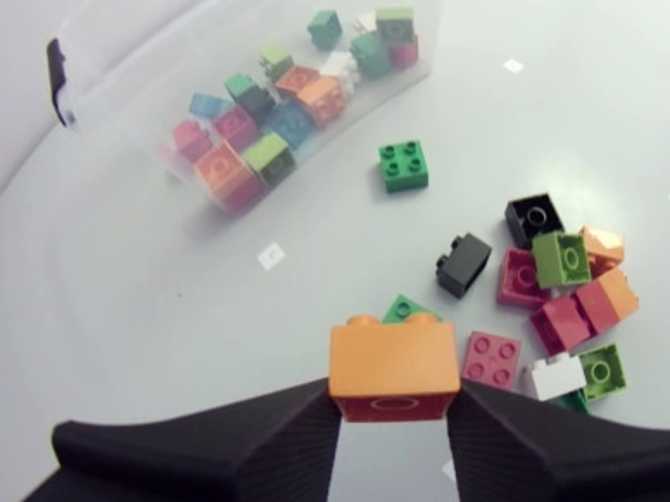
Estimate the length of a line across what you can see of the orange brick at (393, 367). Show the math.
Actual span ≈ 3.2 cm
Opposite edges: (329, 372), (457, 364)
Span in pixels = √((457 - 329)² + (372 - 364)²) = 128 px
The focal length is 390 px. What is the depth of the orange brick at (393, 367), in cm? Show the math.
Depth = focal length · actual span / span in pixels = 390 · 3.2 / 128 = 9.8 cm
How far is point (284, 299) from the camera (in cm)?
27.0
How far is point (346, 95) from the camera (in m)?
0.27
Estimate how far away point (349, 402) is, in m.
0.10
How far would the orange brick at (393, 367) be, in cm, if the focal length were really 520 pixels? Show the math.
Depth = focal length · actual span / span in pixels = 520 · 3.2 / 128 = 13.0 cm
